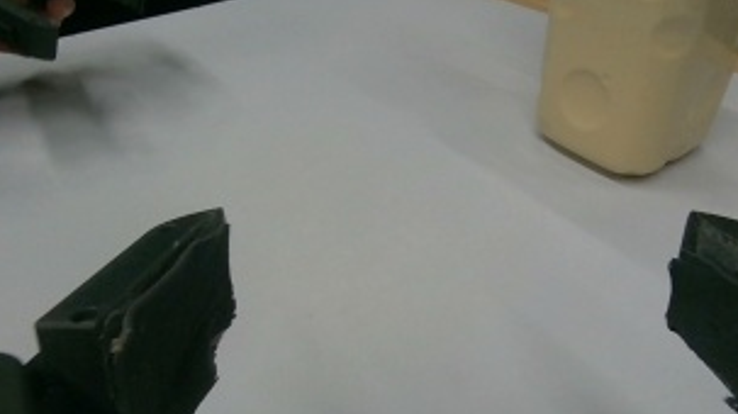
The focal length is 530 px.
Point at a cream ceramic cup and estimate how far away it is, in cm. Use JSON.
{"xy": [649, 25], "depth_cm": 23.9}
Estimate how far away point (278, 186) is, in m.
0.31
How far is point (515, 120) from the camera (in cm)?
35.2
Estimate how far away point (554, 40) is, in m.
0.28
